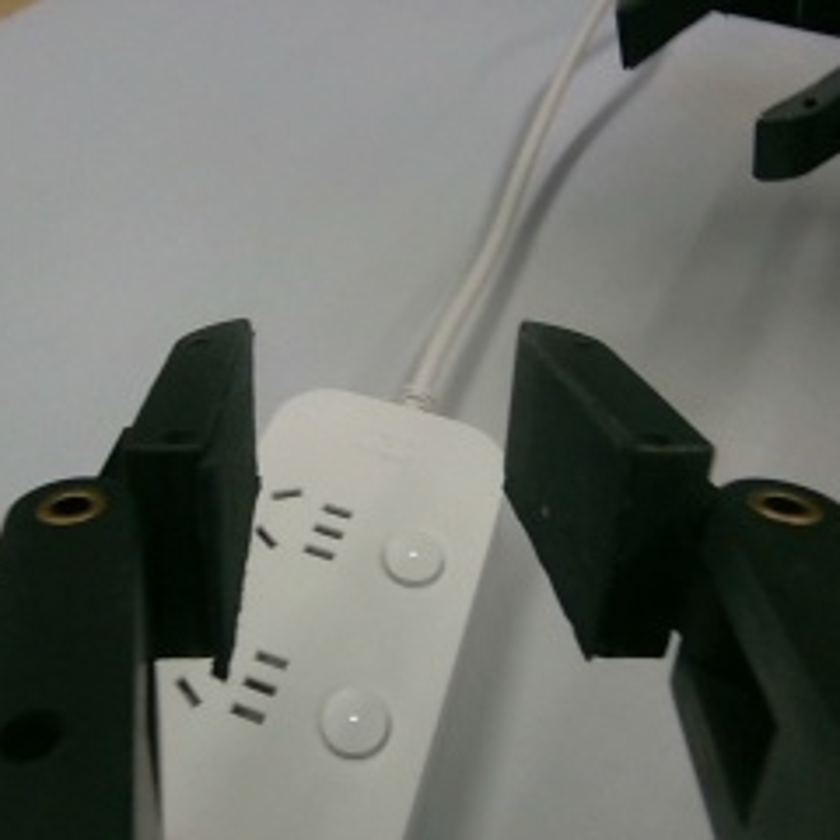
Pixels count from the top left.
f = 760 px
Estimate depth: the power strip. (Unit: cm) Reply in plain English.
Relative to the camera, the power strip sits at a depth of 16.2 centimeters.
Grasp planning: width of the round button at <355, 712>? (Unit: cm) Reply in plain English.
The round button at <355, 712> measures 1.4 centimeters across.
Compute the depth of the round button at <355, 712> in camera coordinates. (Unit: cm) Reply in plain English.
The camera depth at the round button at <355, 712> is 16.5 centimeters.
